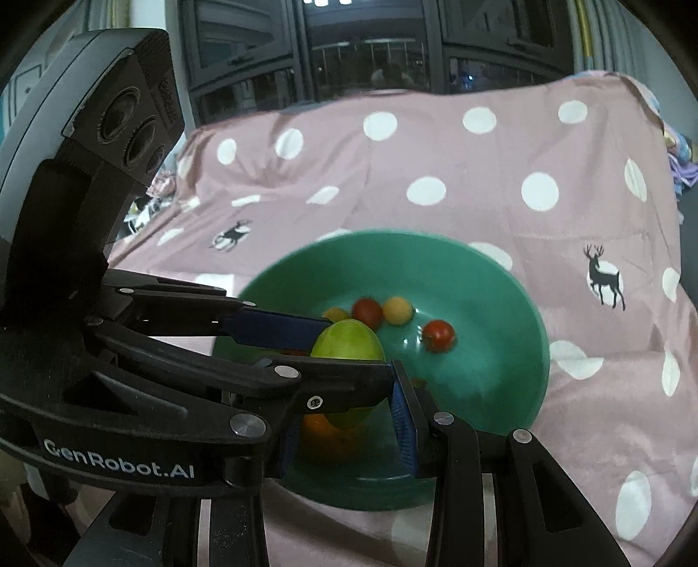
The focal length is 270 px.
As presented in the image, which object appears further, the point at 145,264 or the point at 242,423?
the point at 145,264

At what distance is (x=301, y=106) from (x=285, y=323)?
0.630 meters

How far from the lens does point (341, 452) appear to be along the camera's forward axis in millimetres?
144

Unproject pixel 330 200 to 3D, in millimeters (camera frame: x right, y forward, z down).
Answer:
(-30, 475, -180)

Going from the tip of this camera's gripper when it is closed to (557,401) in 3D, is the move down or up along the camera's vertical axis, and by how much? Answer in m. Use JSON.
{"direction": "down", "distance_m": 0.047}

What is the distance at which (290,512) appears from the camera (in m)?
0.123

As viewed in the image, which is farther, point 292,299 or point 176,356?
point 292,299

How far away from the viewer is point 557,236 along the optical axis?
310 mm

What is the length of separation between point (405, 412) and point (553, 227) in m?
0.409

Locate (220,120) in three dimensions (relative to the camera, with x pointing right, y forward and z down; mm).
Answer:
(-678, 1093, -956)

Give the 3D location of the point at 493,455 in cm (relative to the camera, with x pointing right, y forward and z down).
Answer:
(4.3, 6.0, 4.5)

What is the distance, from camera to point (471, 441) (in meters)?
0.063

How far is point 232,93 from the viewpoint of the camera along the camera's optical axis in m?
0.970

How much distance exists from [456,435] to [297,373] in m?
0.049

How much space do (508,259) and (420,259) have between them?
0.534 feet

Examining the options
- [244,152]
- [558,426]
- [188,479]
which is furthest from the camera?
[244,152]

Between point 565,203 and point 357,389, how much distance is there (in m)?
0.440

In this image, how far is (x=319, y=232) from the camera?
0.396m

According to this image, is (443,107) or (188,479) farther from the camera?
(443,107)

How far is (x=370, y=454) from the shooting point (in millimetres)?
151

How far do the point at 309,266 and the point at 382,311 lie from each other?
0.076 meters

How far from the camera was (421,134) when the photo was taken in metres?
0.433

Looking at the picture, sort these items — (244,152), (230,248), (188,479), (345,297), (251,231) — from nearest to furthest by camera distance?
(188,479) → (345,297) → (230,248) → (251,231) → (244,152)

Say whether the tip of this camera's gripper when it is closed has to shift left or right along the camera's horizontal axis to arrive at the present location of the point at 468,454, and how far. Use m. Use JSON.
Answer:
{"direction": "right", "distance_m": 0.032}

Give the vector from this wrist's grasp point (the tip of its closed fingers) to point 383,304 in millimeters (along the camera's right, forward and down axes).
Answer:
(33, 118, -31)

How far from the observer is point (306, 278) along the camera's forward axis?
9.16 inches

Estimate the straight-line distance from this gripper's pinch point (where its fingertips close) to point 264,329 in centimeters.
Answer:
4.6
